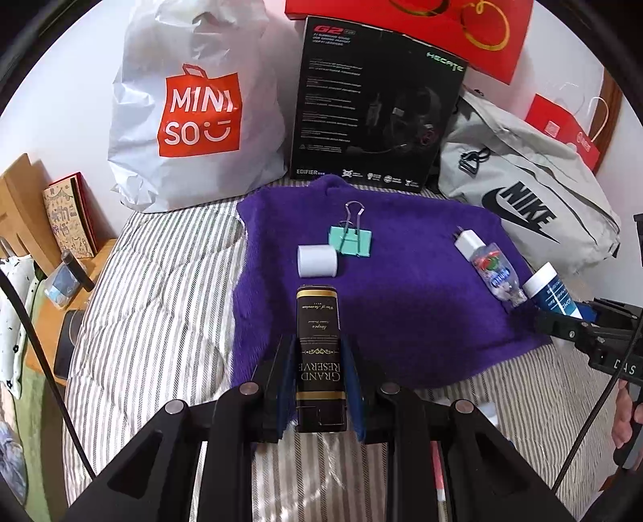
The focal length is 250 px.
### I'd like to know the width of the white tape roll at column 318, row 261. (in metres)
0.034 metres.

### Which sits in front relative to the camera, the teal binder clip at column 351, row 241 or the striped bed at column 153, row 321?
The striped bed.

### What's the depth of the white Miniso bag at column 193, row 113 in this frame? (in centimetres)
16.6 centimetres.

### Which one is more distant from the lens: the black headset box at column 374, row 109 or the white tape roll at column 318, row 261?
The black headset box.

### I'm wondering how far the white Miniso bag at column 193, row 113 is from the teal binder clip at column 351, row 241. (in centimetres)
20.1 centimetres.

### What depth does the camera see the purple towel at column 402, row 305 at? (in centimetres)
21.9 centimetres.

